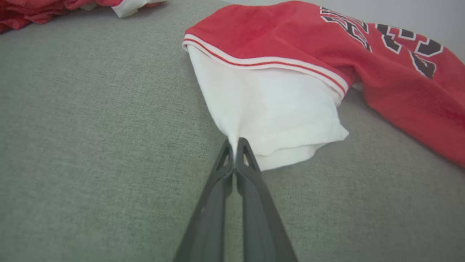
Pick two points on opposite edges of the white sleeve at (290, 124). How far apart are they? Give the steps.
Physical span ≈ 12.6 cm
Edge pixels: (206, 102), (344, 138)
Span in the image = √((344 − 206)² + (138 − 102)²) = 143 px
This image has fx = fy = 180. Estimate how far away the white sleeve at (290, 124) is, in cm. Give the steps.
Depth = focal length × physical span ÷ span in the image = 180 × 12.6 ÷ 143 = 15.9 cm
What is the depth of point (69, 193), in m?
0.109
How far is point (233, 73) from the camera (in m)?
0.166
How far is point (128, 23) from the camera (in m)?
0.212
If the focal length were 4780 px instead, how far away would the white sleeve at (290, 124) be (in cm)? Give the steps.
Depth = focal length × physical span ÷ span in the image = 4780 × 12.6 ÷ 143 = 421.2 cm
